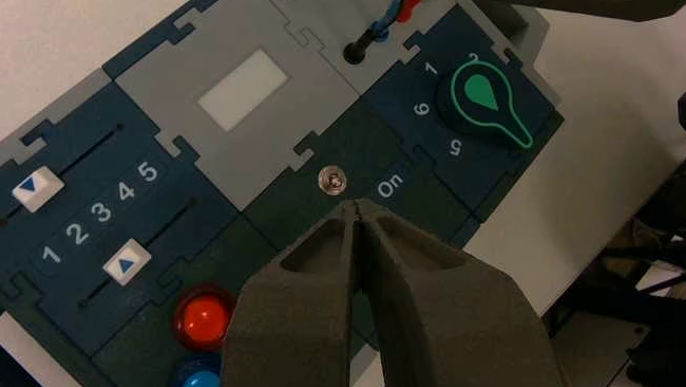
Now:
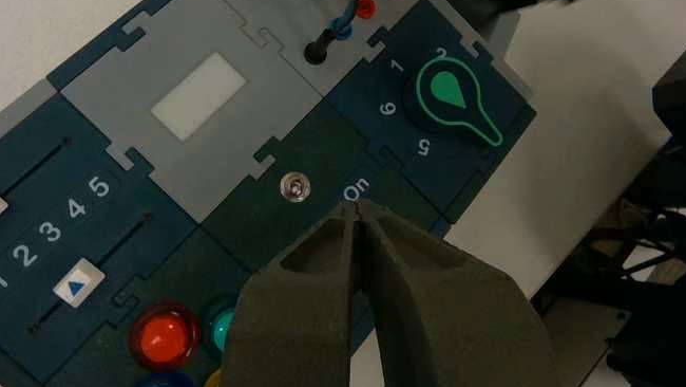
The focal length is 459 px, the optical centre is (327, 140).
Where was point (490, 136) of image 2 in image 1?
[521, 139]
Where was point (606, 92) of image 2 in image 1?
[630, 104]
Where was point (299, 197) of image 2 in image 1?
[336, 190]
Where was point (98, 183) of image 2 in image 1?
[147, 168]
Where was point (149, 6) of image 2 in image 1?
[199, 4]
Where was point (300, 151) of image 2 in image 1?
[337, 146]
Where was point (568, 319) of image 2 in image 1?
[585, 333]
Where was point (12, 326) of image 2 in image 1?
[63, 300]
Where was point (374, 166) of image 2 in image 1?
[407, 164]
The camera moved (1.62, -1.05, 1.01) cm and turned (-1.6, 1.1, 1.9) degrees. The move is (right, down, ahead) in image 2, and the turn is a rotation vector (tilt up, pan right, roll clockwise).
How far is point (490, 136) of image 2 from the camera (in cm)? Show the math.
Match in image 1: (521, 139)
Lens distortion: small
Without the rotation = (521, 139) rotated by (1.6, -1.1, -1.9) degrees = (510, 120)
Shift in x = 510 - 490 = 20 px
Pixels from centre = 510 - 327 = 183 px
Depth = (focal length * move right - pixels from centre * move ahead) / shift = (459 * 1.62 - 183 * 1.01) / 20 = (743.58 - 184.83) / 20 = 558.75 / 20 = 27.9 cm
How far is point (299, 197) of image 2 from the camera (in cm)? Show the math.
Match in image 1: (336, 190)
Lens distortion: small
Without the rotation = (336, 190) rotated by (1.6, -1.1, -1.9) degrees = (329, 177)
Shift in x = 329 - 299 = 30 px
Pixels from centre = 329 - 327 = 2 px
Depth = (focal length * move right - pixels from centre * move ahead) / shift = (459 * 1.62 - 2 * 1.01) / 30 = (743.58 - 2.02) / 30 = 741.56 / 30 = 24.7 cm
